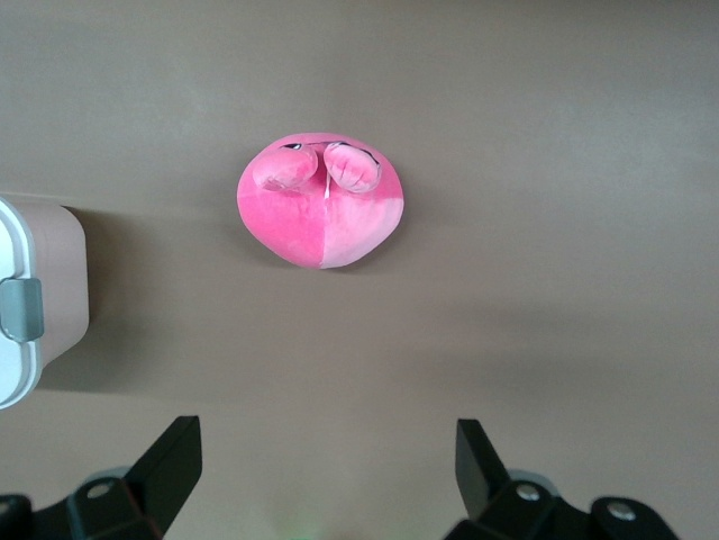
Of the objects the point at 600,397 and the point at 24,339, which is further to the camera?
the point at 600,397

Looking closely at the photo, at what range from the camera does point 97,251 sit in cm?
57.8

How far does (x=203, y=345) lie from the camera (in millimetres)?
606

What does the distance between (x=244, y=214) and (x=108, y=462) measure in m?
0.455

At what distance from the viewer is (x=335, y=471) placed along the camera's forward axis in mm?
645

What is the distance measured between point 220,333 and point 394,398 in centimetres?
26.2

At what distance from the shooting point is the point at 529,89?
54.3cm

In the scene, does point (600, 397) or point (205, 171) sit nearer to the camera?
point (205, 171)

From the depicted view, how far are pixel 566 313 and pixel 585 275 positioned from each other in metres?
0.058

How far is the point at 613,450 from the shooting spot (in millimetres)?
643

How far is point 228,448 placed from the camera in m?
0.637

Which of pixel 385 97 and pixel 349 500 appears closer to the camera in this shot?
pixel 385 97

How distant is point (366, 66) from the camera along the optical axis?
0.536m

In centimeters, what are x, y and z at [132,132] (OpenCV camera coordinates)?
(-29.3, -17.7, 54.9)

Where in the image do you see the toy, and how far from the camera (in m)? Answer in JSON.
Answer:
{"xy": [319, 201], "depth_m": 0.426}

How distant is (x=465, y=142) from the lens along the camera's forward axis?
555 mm

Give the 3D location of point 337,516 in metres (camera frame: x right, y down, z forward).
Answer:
(-0.038, 0.375, 0.661)

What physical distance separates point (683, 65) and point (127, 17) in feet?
2.264
